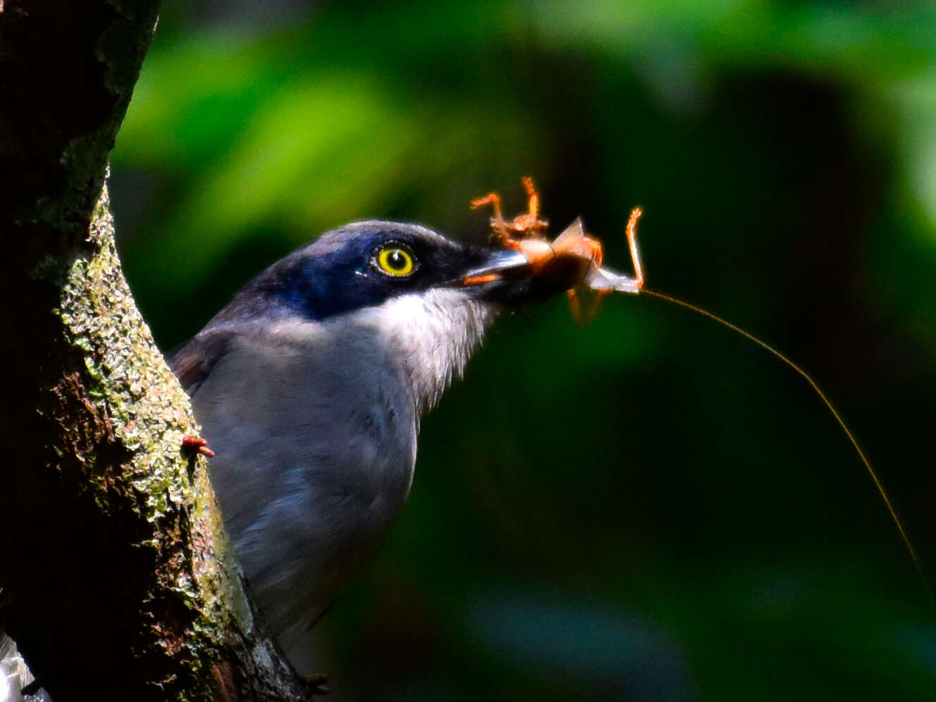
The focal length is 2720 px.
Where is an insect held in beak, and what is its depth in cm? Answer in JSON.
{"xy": [600, 280], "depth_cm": 42.1}
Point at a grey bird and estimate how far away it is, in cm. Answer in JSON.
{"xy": [292, 544], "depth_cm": 40.9}
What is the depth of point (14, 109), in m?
0.27
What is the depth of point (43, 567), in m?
0.28
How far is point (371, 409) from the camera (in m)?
0.43
